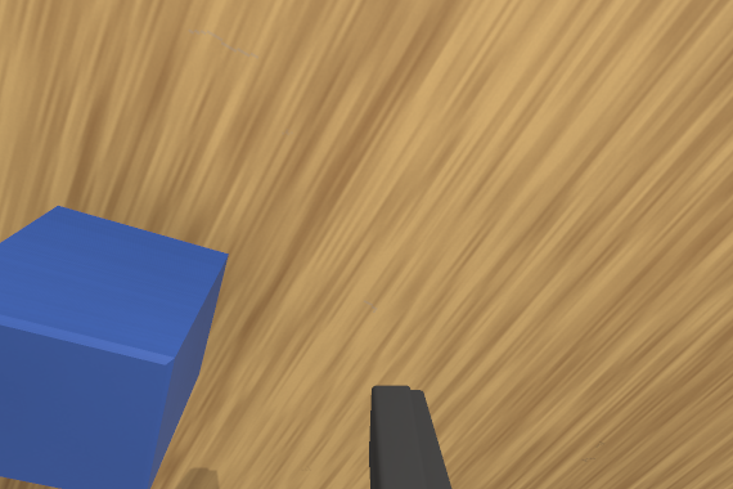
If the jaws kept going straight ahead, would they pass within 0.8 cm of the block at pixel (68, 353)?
No.
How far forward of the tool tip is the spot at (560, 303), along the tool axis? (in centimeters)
5.8 cm.
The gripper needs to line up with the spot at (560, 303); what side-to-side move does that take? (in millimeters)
Right by 101 mm.
